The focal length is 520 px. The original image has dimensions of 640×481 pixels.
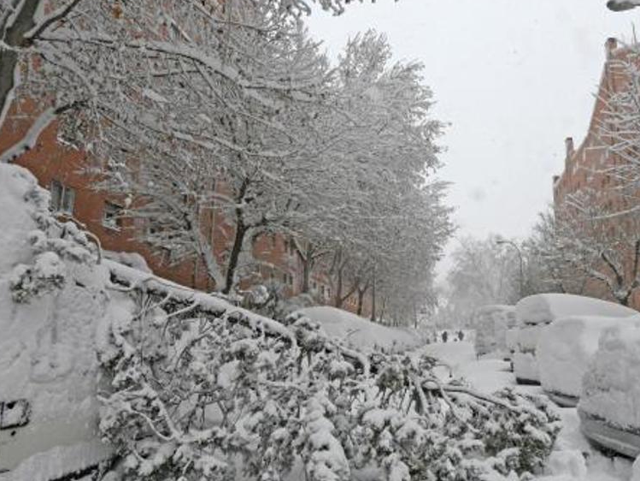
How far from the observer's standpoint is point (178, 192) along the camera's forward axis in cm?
1352

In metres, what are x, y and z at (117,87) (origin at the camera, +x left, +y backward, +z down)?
(2.30, -6.64, -1.77)

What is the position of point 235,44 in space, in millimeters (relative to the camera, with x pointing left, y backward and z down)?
(985, -6783, -2407)

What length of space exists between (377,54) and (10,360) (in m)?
15.6

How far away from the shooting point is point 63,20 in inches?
252

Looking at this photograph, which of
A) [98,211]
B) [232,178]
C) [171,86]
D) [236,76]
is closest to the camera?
[236,76]

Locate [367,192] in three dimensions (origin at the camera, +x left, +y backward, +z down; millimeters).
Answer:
(-1373, -14200, -1278)

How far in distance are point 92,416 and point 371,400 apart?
1.77 meters

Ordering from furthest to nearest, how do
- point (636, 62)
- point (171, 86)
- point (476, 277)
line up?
1. point (476, 277)
2. point (636, 62)
3. point (171, 86)

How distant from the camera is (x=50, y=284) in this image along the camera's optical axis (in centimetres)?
289

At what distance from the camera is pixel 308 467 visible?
316cm

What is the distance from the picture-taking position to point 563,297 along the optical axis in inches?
387

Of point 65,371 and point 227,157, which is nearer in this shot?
point 65,371

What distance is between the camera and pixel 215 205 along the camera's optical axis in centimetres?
1290

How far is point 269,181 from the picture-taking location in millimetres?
11616

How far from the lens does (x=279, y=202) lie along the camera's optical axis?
1353cm

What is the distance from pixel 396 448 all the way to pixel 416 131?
16.0 metres

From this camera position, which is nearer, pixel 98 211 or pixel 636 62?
pixel 636 62

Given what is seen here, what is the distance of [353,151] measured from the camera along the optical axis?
509 inches

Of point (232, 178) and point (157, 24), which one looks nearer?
point (157, 24)

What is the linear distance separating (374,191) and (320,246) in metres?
5.82

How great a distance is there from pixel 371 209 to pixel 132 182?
6.23 m

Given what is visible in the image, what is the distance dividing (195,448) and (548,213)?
30.7 m
